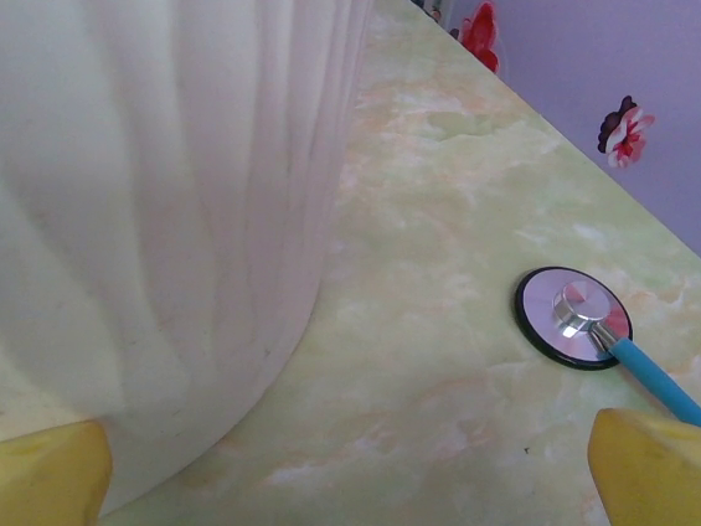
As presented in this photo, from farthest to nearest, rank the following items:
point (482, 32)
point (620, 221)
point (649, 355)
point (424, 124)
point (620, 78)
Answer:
point (482, 32) > point (620, 78) > point (424, 124) > point (620, 221) > point (649, 355)

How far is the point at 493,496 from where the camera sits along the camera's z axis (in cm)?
14.7

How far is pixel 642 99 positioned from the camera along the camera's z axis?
311mm

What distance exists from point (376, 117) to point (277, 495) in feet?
0.69

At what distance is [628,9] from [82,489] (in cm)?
37.5

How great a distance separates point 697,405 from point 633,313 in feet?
0.15

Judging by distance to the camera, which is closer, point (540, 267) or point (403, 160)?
point (540, 267)

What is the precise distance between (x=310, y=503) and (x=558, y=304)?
118mm

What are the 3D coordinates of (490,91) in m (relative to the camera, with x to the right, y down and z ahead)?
(0.091, -0.112, 0.314)

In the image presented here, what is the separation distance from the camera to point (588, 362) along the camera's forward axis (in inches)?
7.02

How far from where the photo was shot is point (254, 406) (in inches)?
6.23

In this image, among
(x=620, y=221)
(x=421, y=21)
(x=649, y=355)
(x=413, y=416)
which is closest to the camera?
(x=413, y=416)

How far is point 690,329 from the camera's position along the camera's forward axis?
0.652ft

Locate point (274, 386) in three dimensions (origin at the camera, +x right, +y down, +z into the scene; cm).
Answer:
(-2.6, 4.2, 16.3)

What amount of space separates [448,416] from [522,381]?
0.03 metres

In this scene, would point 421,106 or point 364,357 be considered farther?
point 421,106

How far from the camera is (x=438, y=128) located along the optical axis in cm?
27.8

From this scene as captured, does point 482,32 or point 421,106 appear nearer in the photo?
point 421,106

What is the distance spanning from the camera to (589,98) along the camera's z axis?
0.35m

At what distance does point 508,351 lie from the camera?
0.18 m

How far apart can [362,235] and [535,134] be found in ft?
0.46

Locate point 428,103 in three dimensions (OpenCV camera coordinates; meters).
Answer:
(0.048, -0.098, 0.295)

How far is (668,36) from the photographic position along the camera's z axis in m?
0.29
